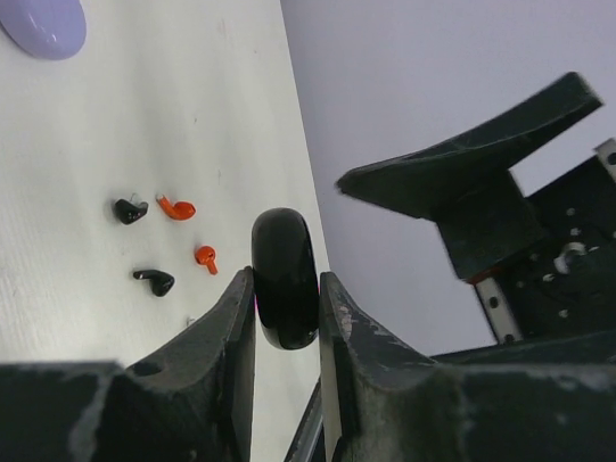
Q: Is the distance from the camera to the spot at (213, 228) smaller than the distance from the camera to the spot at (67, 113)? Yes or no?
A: no
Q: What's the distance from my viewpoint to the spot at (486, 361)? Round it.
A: Looks like 15cm.
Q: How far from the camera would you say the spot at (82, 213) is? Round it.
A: Maybe 24cm.
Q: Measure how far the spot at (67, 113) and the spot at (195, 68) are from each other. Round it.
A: My estimate is 18cm.
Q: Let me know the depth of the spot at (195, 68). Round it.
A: It's 40cm away.
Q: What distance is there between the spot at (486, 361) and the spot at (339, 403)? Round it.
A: Around 8cm, point to point.
